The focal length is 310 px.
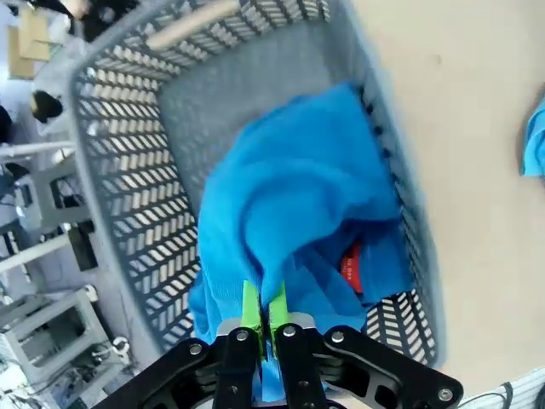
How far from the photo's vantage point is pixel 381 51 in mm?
245

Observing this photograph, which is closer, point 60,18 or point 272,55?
point 272,55

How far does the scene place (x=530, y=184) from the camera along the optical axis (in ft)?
0.743

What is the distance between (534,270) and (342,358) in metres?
0.301

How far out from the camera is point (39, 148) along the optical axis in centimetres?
122.5

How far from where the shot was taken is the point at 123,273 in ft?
0.722

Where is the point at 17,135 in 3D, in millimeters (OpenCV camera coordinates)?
(-1919, -539, 1703)

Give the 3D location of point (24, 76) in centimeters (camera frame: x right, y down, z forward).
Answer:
(-142.7, -75.0, 123.7)

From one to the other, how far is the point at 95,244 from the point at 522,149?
6.322 ft

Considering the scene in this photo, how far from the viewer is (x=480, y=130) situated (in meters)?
0.234

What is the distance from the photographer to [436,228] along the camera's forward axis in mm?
265

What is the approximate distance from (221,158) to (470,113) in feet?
0.812

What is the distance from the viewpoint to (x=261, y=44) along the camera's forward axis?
0.889 feet

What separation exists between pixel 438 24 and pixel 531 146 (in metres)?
0.143

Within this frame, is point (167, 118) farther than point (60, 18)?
No

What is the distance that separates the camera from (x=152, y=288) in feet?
0.800

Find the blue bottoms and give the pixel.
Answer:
(294, 196)
